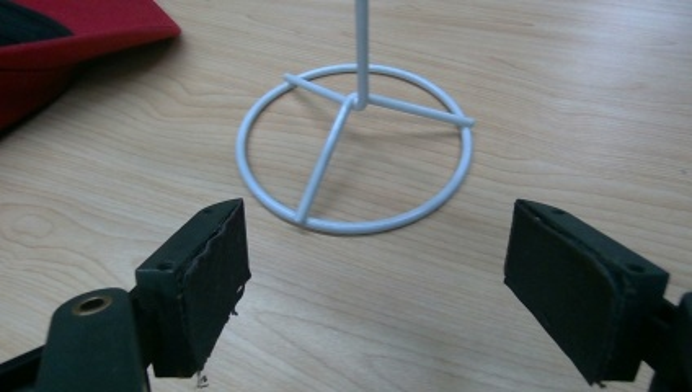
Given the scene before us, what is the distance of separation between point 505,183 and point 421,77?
0.094 metres

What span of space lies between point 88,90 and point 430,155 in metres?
0.244

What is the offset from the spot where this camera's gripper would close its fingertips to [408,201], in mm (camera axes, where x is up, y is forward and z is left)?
(3, 69, -24)

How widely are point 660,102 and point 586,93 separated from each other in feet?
0.136

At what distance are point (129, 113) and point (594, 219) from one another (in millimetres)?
280

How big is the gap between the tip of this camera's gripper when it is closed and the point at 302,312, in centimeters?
6.3

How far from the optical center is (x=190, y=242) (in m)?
0.073

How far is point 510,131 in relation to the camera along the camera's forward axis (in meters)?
0.209

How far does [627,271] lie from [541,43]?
0.259 metres

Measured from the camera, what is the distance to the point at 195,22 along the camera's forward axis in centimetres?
30.7

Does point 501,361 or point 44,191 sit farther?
point 44,191

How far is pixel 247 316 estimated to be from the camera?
15.0 cm

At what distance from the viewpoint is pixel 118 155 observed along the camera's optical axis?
0.695 ft

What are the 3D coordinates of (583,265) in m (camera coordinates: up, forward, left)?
(-0.014, 0.069, -0.047)

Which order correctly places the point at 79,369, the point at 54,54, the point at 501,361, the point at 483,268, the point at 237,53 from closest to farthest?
the point at 79,369, the point at 501,361, the point at 483,268, the point at 54,54, the point at 237,53

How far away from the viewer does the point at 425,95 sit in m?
0.231

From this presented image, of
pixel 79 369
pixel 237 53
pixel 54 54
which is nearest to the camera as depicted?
pixel 79 369

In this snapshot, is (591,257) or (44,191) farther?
(44,191)

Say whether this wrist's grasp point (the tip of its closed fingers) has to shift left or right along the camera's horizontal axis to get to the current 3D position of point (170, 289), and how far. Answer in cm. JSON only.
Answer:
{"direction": "left", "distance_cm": 4.0}

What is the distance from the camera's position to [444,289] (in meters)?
0.152

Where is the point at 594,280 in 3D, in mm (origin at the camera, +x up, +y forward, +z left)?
(-16, 66, -47)

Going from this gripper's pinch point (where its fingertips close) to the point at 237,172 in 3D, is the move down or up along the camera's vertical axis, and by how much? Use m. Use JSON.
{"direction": "up", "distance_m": 0.020}

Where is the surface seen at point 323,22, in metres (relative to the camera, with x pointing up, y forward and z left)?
(0.146, 0.297, 0.018)

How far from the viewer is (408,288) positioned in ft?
0.505

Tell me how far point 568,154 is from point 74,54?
0.306m

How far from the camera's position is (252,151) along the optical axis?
20.8 centimetres
